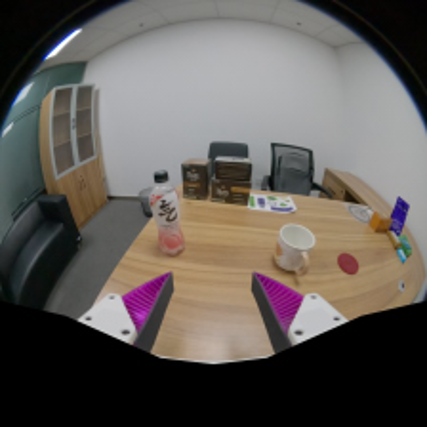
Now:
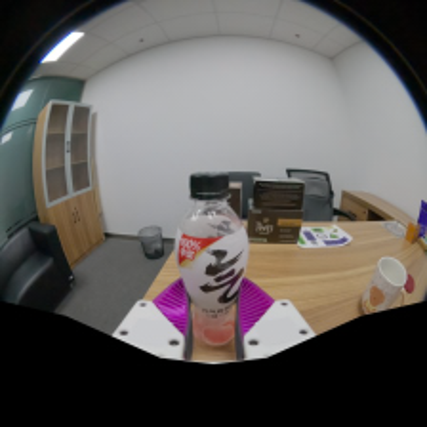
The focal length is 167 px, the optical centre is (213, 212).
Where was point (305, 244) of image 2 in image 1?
[254, 207]
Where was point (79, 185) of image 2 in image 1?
[84, 156]
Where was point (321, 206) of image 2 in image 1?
[299, 179]
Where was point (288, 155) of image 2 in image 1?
[277, 129]
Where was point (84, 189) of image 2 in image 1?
[89, 158]
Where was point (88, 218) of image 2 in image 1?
[93, 183]
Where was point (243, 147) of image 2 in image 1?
[234, 120]
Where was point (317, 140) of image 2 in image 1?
[307, 118]
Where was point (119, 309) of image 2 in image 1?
[120, 261]
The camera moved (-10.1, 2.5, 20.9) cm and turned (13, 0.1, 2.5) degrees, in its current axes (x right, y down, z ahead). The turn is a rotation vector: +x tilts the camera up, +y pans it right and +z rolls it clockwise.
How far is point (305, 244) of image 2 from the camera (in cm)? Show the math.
Match in image 1: (254, 207)
Lens distortion: too large to triangulate
Depth ≈ 40.9 cm
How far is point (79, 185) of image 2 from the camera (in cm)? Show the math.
Match in image 1: (84, 156)
Lens distortion: too large to triangulate
Depth ≈ 147.1 cm
